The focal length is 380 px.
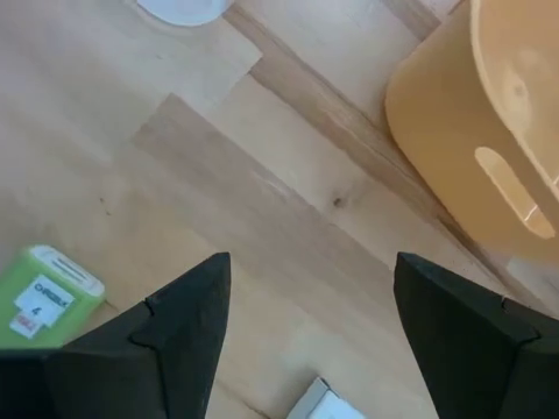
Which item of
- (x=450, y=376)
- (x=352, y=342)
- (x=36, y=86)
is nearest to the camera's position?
(x=450, y=376)

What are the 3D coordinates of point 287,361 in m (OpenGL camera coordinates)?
(0.004, -0.073, -0.181)

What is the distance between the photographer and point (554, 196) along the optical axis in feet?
0.410

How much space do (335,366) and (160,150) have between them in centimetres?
13.4

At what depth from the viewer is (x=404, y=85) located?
0.564 ft

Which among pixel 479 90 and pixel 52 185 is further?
pixel 52 185

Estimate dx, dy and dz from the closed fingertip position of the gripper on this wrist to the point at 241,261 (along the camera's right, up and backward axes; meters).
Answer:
(-0.030, -0.005, -0.067)

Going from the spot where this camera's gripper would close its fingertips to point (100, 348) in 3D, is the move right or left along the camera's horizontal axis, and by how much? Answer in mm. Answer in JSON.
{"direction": "left", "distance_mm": 39}

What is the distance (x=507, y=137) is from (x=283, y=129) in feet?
0.315

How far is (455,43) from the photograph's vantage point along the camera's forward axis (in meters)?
0.129

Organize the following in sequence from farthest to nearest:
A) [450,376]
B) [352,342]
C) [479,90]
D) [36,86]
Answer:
[352,342] → [36,86] → [479,90] → [450,376]

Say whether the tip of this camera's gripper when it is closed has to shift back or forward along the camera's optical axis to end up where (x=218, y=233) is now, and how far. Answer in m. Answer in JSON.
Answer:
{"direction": "forward", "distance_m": 0.065}

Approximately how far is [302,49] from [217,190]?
82 mm

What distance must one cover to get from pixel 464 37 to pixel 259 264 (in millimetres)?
122

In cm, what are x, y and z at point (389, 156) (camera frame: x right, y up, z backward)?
(5.9, 2.8, -20.0)

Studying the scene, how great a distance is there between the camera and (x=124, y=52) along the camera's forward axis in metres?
0.164

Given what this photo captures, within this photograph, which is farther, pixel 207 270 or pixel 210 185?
pixel 210 185

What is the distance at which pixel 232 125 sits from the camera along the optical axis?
17.7 cm

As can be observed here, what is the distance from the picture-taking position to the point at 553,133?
23.1 centimetres

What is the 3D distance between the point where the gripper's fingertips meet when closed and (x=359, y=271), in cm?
9.0

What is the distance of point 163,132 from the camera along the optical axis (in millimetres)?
168

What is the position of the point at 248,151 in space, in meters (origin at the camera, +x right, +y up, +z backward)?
(-0.014, 0.027, -0.178)

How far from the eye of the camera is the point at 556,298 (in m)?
0.233

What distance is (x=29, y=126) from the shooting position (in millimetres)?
153

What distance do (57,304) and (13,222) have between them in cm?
4.8

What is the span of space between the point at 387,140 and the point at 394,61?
4.4 centimetres

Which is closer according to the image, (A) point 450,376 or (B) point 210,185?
(A) point 450,376
